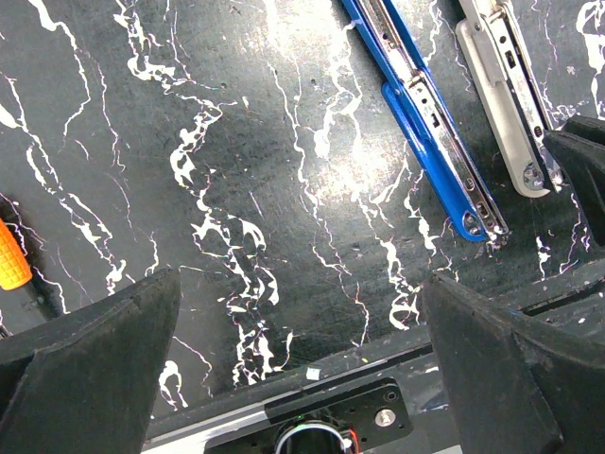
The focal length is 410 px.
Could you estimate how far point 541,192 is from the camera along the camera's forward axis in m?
0.333

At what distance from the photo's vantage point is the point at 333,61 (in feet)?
0.962

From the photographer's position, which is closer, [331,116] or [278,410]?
[331,116]

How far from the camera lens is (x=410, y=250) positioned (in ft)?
1.135

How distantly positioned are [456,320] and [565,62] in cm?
28.9

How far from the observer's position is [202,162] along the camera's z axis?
1.010 feet

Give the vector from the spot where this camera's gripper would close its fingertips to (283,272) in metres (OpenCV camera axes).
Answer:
(-0.015, 0.019, 0.193)

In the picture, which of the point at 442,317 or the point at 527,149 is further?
the point at 527,149

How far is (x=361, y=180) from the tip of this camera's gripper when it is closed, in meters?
0.188

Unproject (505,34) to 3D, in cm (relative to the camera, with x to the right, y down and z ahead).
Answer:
(13.8, -13.0, 27.4)

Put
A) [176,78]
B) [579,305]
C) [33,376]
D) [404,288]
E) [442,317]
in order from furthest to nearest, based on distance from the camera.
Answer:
[579,305] > [404,288] > [176,78] > [442,317] > [33,376]

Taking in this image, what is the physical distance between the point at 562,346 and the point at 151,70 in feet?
0.952

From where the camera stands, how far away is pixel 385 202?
0.331 m

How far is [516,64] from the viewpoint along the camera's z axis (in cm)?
28.1

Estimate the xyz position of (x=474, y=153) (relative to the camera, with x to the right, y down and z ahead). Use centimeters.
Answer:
(13.7, -5.8, 32.4)

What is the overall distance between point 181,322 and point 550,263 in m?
0.331

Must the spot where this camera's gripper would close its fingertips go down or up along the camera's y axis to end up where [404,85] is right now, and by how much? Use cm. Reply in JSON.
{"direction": "up", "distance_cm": 11.5}

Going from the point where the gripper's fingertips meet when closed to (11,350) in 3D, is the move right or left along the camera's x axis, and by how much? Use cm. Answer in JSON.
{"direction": "left", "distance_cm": 5.4}

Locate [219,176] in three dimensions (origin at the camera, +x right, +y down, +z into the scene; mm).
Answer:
(-63, -38, 312)

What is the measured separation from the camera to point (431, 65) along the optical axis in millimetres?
300

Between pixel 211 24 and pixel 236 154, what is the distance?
0.090m

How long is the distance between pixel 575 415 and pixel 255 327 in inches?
12.14

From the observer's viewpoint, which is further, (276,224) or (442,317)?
(276,224)

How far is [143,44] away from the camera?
11.00 inches

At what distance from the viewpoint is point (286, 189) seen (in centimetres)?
32.0

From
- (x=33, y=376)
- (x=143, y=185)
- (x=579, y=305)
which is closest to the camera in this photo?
(x=33, y=376)

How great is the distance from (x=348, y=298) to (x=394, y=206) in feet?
0.292
